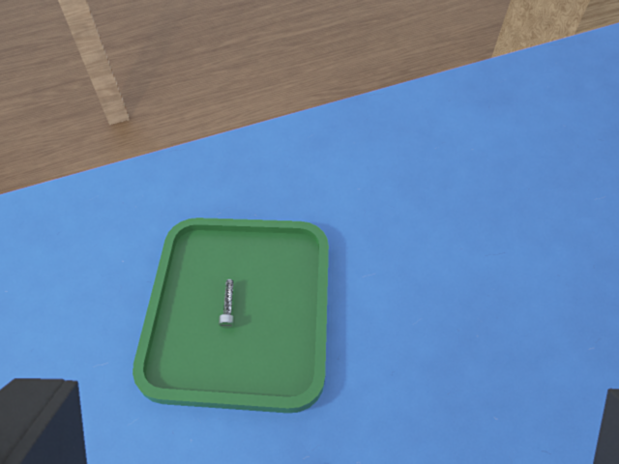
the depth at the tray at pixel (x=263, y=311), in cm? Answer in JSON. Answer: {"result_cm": 37.4}
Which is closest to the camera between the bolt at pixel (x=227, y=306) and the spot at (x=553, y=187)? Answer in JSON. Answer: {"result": "bolt at pixel (x=227, y=306)"}
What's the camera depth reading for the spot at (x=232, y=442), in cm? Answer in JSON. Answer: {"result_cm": 32.3}
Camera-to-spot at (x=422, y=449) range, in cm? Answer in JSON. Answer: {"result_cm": 32.3}
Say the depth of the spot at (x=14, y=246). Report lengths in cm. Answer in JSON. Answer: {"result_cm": 41.1}
